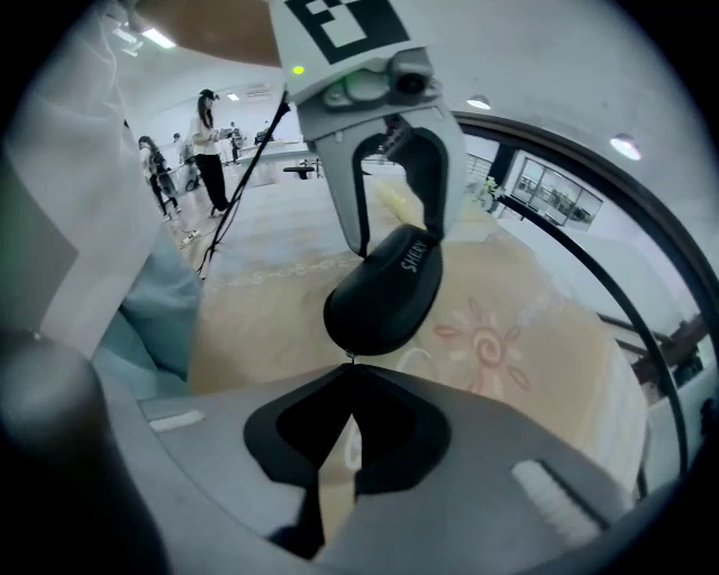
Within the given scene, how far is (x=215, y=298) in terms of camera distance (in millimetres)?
145

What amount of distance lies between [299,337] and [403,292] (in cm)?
8.9

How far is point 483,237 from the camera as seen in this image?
0.852 ft

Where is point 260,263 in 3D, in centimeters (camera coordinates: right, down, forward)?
(-11.9, -2.4, 18.7)

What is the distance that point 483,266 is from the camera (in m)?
0.213

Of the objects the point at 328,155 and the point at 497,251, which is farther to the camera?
the point at 497,251

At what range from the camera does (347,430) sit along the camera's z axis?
8.7 centimetres

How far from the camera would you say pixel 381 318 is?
113 millimetres

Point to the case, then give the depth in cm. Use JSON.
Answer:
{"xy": [382, 298], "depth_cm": 11.8}

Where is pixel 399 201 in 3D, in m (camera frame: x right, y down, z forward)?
(0.069, -0.139, 0.269)

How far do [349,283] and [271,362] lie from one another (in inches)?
3.34

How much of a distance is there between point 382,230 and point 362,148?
167mm

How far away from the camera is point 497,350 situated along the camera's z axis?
126 millimetres

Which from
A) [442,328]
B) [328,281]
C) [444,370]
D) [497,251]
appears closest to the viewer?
[444,370]

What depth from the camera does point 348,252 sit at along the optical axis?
0.212 metres

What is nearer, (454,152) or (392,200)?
(454,152)

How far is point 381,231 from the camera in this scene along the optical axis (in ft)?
0.830

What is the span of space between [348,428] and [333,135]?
0.192 meters
